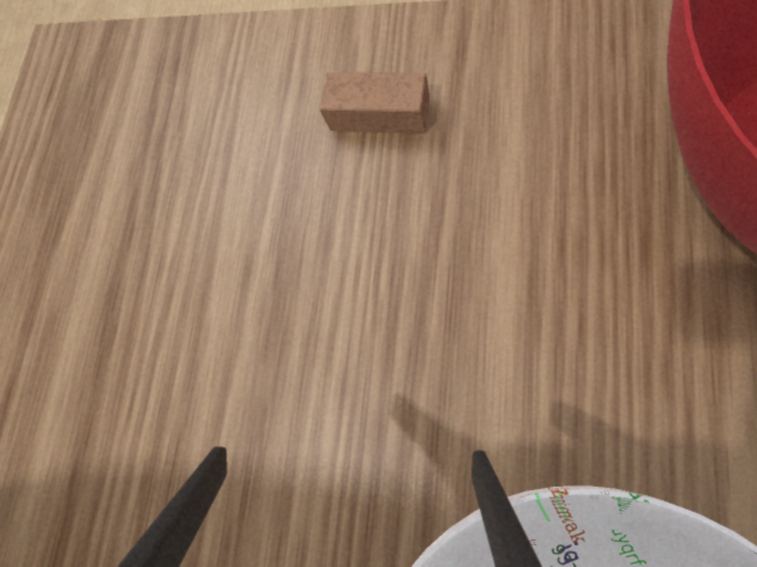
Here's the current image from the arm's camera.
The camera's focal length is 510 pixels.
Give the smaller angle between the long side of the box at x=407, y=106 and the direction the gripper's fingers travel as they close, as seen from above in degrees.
7

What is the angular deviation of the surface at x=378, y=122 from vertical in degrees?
0

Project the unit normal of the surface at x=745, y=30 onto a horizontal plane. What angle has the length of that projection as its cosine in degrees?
31

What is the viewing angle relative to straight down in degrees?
19

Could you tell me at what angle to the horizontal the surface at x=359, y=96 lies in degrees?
0

